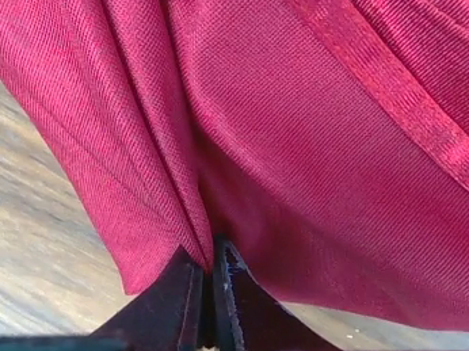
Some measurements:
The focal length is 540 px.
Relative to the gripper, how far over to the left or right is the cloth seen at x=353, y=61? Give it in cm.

right: 2.8 centimetres

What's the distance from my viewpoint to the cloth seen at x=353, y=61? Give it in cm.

10.2 centimetres

